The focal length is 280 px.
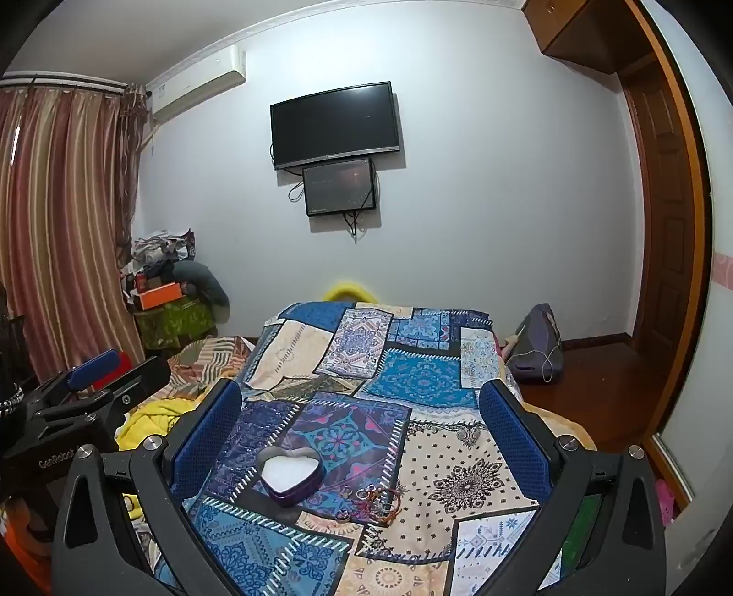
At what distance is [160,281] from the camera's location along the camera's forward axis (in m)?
1.46

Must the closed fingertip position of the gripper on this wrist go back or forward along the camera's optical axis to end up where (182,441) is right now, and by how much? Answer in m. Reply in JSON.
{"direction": "back", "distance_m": 0.058}

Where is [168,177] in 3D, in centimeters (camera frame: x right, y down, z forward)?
(-148.3, -98.8, 169.3)

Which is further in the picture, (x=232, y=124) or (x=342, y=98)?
(x=232, y=124)

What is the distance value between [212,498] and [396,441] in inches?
12.17

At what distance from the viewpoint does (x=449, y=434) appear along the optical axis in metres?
0.41

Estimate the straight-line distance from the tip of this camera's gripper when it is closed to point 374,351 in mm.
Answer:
714

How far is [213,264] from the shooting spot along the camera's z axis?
1826mm

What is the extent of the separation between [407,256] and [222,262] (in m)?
1.25

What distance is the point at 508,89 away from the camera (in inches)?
45.05

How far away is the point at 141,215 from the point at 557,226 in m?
3.12

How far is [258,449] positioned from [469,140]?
5.484ft

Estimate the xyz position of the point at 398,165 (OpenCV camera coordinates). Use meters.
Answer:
(0.228, -0.769, 1.438)

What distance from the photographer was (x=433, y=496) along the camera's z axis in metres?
0.31

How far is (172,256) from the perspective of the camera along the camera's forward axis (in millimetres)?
1563

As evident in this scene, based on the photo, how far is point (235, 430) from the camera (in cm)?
45.5

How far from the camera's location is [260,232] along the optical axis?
1699mm

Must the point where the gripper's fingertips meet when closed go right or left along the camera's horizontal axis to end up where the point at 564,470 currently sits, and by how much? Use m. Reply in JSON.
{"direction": "right", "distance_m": 0.059}

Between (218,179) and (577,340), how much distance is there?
271.5 centimetres

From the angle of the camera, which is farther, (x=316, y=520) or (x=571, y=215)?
(x=571, y=215)

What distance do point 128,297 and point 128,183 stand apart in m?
1.00

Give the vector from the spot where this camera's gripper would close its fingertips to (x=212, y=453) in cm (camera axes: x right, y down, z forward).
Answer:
(-5.5, 1.9, -4.5)

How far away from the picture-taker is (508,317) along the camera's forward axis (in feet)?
5.18

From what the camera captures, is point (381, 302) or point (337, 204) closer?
point (337, 204)

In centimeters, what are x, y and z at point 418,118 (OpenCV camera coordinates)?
(34.2, -104.3, 132.7)

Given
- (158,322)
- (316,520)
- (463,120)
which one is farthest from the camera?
(158,322)

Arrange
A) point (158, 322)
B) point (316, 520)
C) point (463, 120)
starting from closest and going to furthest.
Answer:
point (316, 520)
point (463, 120)
point (158, 322)
